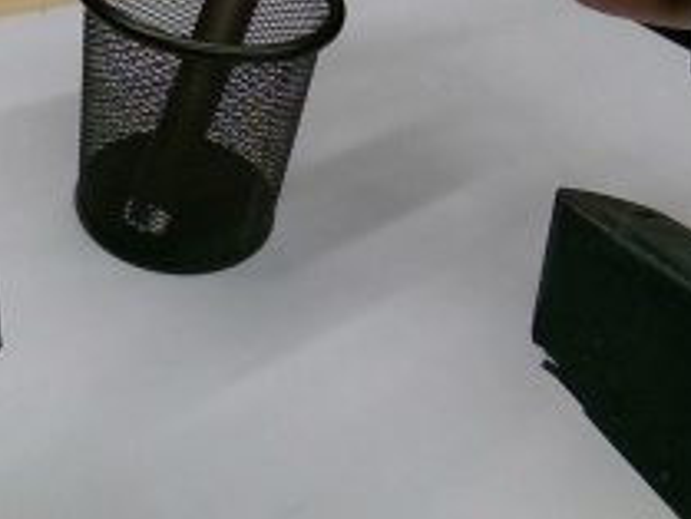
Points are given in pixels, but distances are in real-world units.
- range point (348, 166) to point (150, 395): 15.8 cm.
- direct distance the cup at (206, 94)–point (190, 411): 10.0 cm.
